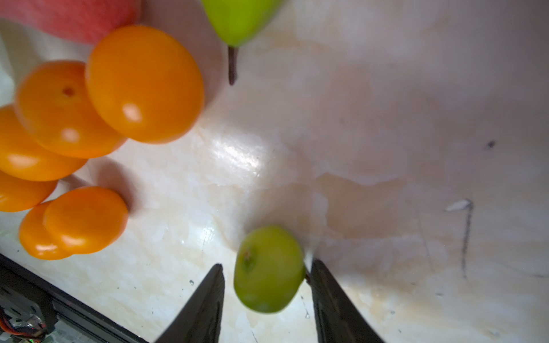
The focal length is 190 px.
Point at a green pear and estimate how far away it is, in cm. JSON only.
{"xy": [267, 271], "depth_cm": 7.5}
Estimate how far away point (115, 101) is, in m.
0.05
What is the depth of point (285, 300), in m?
0.08
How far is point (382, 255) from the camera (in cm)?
8.3
